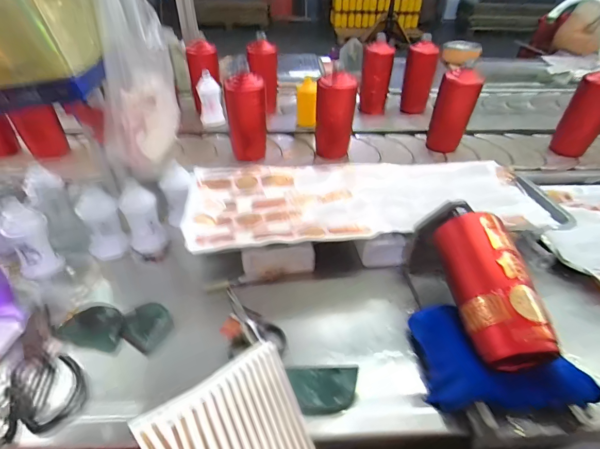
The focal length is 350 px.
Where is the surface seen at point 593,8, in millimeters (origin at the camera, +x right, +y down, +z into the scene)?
(1059, -782, 1252)

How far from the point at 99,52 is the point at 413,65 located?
78.1 centimetres

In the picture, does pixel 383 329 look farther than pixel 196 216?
No

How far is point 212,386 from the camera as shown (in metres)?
0.284

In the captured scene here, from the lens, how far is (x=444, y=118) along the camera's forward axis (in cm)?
77.4

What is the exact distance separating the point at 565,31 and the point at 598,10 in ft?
0.973

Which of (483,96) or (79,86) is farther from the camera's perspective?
(483,96)

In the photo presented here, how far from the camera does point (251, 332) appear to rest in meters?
0.445

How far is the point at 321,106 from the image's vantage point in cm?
72.8

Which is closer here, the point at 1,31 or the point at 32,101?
the point at 1,31

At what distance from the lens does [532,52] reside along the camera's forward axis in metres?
2.066

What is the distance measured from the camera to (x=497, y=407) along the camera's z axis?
1.134ft

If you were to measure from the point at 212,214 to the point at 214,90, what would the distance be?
1.321ft

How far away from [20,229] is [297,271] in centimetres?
40.2

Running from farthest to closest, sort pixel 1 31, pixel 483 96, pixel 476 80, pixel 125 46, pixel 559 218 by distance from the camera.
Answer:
pixel 483 96
pixel 476 80
pixel 559 218
pixel 125 46
pixel 1 31

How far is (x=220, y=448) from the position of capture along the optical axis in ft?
0.853

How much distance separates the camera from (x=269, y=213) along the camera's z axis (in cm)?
57.5

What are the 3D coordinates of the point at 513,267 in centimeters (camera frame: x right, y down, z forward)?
(23.0, 4.6, 37.3)

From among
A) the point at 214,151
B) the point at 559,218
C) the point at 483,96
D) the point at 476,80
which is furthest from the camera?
the point at 483,96

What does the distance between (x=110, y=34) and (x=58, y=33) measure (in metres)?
0.088

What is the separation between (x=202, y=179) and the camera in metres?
0.626

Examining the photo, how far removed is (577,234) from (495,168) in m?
0.205

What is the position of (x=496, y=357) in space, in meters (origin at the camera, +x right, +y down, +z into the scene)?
(0.197, 0.133, 0.348)
